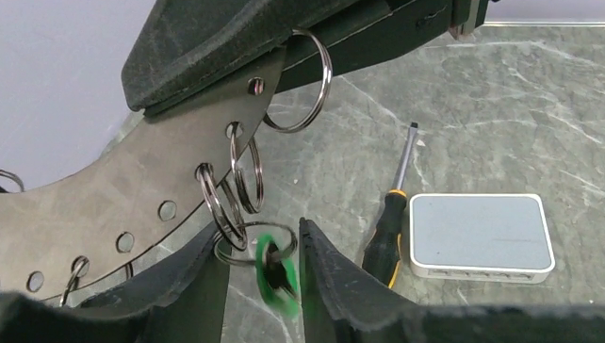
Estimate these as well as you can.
farther target (point column 516, row 117, point column 170, row 165): point column 516, row 117
distance camera to point column 76, row 262: 0.087 metres
estimated 3D distance, point column 82, row 186 to point column 170, row 165: 0.022 metres
point column 422, row 249 z distance from camera: 0.335 metres
3D distance between point column 55, row 247 and point column 76, row 262: 0.006 metres
point column 82, row 186 depth from viewpoint: 0.091 metres
deeper of point column 396, row 133 and point column 55, row 247: point column 396, row 133
